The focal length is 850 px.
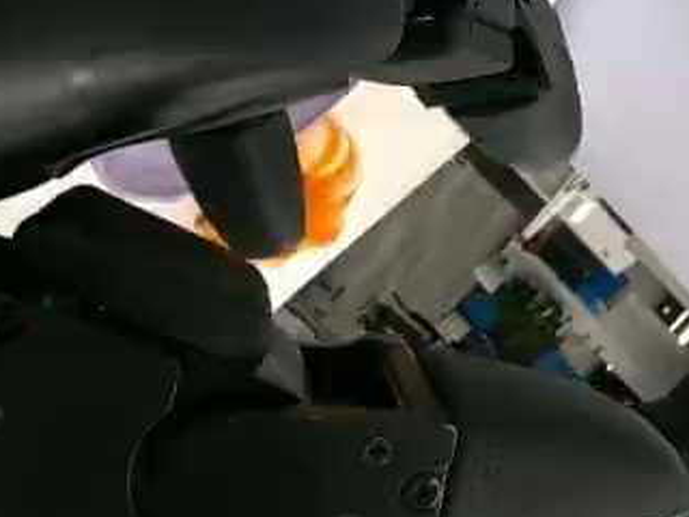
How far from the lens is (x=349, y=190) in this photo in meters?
0.537

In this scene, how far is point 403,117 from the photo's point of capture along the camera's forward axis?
677 mm

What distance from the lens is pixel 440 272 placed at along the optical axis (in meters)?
4.691

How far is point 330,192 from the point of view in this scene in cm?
52.4

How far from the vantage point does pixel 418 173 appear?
34.50 inches

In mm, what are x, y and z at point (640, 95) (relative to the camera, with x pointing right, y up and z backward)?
(267, 147, -747)

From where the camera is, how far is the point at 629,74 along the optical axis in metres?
0.744

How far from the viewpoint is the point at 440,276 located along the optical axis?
470.8 cm

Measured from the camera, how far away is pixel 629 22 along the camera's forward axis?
69.6cm

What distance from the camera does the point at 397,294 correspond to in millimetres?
4774
